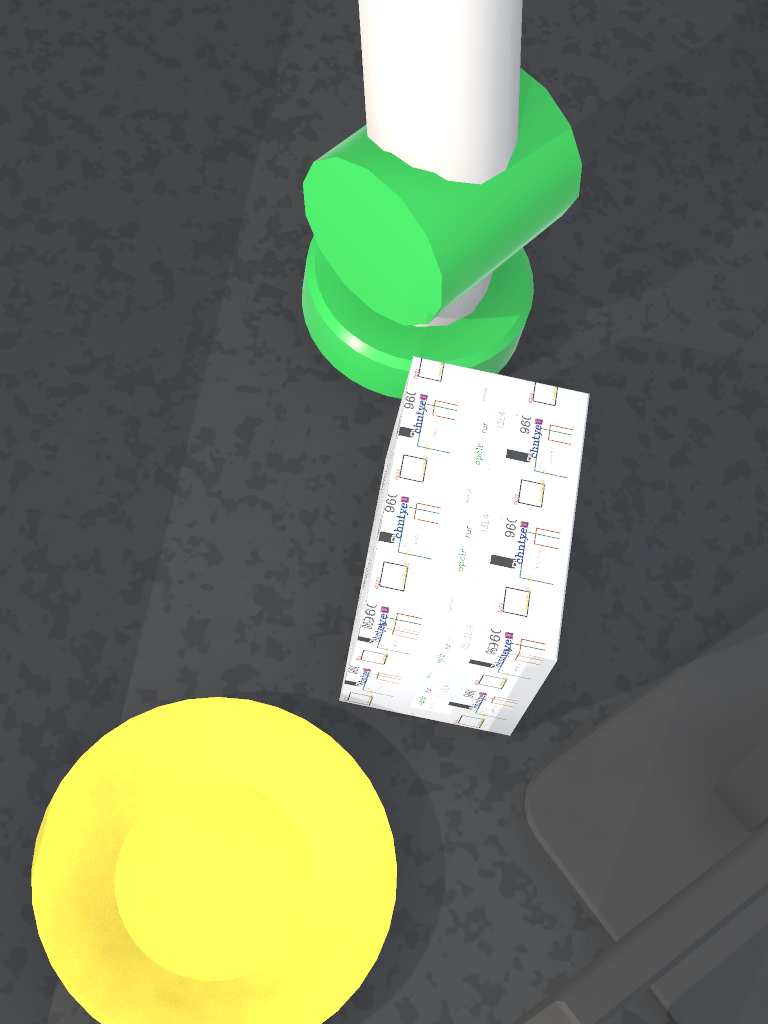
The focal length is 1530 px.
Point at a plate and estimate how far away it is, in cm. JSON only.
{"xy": [214, 870], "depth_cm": 66.7}
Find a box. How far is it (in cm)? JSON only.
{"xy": [468, 548], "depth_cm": 64.8}
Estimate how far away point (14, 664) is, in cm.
70.2
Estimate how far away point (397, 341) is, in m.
0.767
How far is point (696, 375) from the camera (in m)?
0.824
